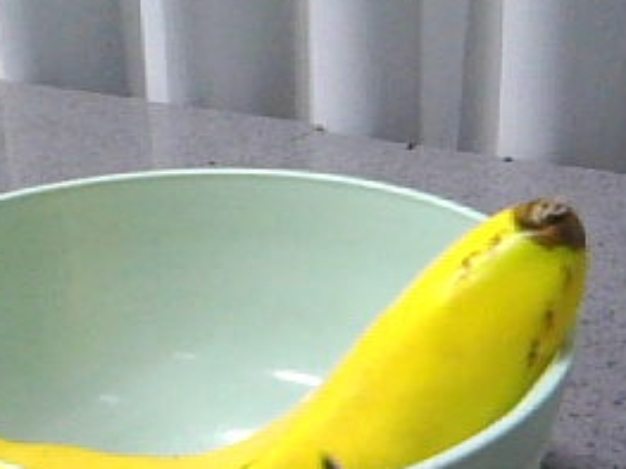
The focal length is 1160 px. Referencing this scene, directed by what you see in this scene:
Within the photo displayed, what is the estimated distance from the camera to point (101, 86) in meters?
0.89

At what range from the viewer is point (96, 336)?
14.69 inches

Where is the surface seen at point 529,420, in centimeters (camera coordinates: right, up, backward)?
(4.4, -3.8, -23.5)

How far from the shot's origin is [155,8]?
81.9 centimetres

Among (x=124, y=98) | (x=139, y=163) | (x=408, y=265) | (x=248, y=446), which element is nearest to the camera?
(x=248, y=446)

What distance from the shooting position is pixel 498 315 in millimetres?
252

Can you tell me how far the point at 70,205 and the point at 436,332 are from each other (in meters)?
0.15

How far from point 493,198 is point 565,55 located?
0.11 metres

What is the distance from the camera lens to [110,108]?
81.6 cm

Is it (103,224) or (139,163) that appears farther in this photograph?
(139,163)

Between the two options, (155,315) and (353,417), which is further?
(155,315)

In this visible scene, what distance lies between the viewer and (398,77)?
0.76m

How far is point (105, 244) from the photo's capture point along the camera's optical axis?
373 millimetres

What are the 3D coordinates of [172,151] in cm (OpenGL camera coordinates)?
(-8.7, 5.1, -72.4)

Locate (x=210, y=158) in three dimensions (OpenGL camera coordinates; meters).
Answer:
(-0.062, 0.046, -0.707)

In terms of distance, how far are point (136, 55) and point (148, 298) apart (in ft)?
1.70

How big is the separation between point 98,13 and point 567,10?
14.07 inches

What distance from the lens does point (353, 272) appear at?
14.38 inches

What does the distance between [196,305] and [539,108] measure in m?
0.39

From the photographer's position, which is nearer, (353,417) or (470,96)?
(353,417)

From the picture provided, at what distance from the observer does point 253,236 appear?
37.6 cm

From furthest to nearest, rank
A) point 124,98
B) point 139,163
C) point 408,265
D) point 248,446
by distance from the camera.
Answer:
1. point 124,98
2. point 139,163
3. point 408,265
4. point 248,446

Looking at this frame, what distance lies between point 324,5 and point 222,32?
90mm
